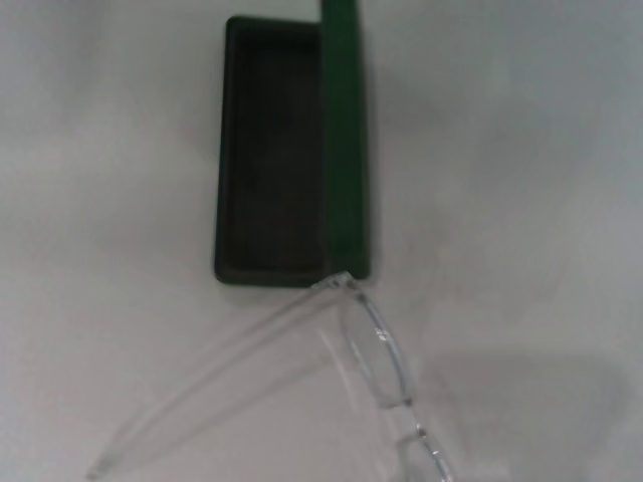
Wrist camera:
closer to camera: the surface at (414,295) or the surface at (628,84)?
the surface at (414,295)
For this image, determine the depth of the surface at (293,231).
34.0 centimeters
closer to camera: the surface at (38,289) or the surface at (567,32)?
the surface at (38,289)
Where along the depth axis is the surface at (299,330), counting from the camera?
32.6 centimeters
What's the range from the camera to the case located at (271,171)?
34.7 centimeters
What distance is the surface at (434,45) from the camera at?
39.4 centimeters
